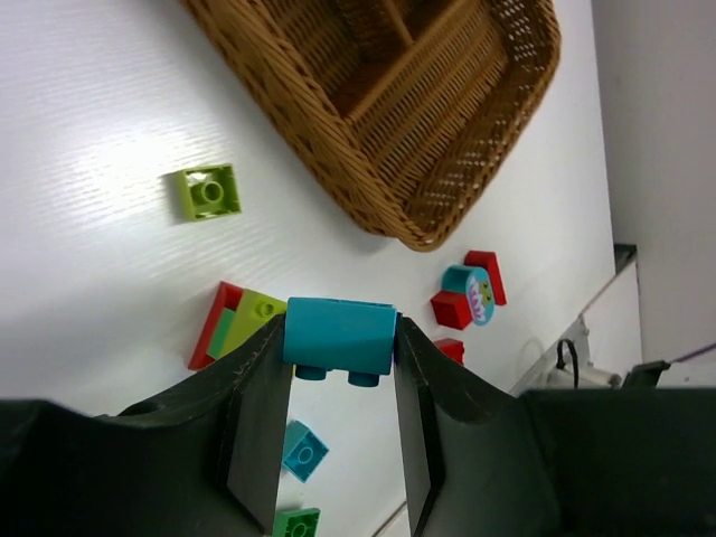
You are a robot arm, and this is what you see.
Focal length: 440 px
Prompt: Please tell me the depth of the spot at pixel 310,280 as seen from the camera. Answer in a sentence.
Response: Its depth is about 346 mm.

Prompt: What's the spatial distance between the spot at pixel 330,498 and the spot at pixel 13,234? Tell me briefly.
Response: Approximately 309 mm.

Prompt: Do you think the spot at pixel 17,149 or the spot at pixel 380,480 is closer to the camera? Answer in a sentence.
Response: It's the spot at pixel 17,149.

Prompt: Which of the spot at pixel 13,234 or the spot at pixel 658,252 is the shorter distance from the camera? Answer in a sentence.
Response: The spot at pixel 13,234 is nearer.

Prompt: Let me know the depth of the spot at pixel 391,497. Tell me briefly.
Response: 431 mm from the camera.

